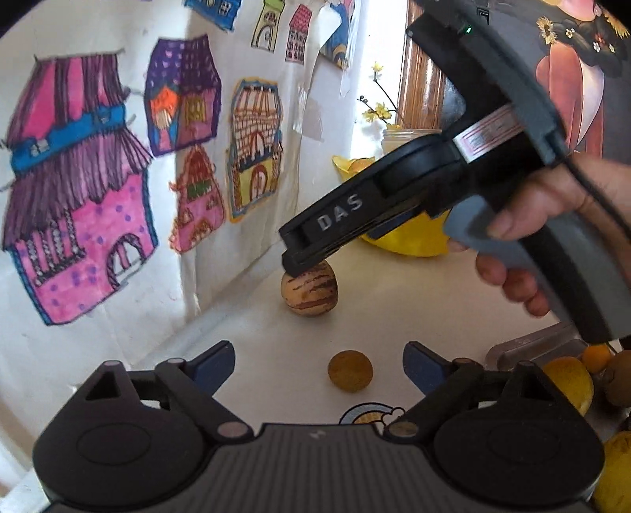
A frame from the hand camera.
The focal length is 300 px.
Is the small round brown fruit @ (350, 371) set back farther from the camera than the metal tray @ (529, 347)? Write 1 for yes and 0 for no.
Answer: 0
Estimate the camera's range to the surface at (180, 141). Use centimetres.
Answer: 12.7 centimetres.
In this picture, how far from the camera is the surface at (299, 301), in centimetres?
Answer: 22.6 centimetres.
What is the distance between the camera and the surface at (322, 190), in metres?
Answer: 0.376 metres.
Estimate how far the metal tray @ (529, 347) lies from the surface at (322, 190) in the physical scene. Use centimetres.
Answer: 30.7 centimetres.
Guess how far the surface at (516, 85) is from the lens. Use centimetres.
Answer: 6.6 centimetres.
